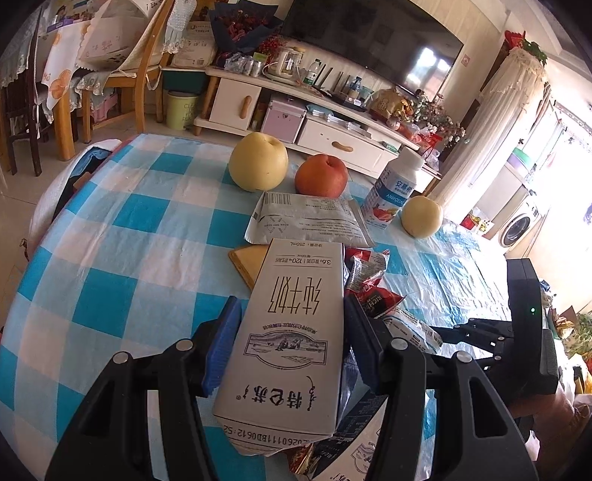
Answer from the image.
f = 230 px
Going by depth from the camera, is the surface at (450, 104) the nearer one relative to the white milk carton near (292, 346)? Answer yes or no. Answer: no
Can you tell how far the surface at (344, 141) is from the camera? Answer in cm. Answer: 131.2 centimetres
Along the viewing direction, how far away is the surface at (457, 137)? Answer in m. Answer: 1.314 metres
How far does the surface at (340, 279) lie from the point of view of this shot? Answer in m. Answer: 0.133 metres
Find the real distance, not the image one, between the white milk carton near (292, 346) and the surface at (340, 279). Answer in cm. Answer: 5.1 centimetres
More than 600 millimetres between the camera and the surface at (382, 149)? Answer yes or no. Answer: yes
